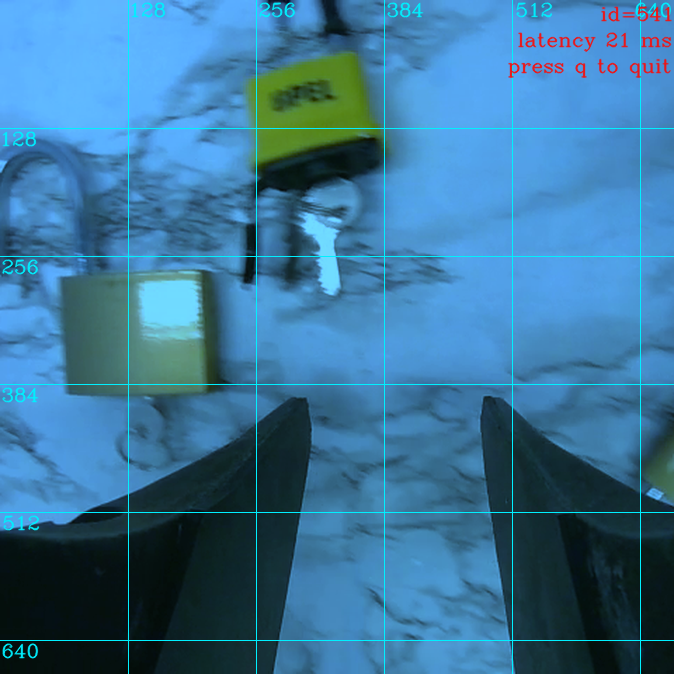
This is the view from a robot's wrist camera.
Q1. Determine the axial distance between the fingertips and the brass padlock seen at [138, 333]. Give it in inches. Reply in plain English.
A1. Roughly 2.5 inches.

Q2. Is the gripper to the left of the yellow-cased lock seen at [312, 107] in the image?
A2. No

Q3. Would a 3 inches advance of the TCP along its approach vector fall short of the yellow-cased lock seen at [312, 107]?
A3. Yes

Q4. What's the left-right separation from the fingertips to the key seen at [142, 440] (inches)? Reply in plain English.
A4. That's 4.5 inches left.

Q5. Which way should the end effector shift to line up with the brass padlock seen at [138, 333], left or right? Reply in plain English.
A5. That's left.

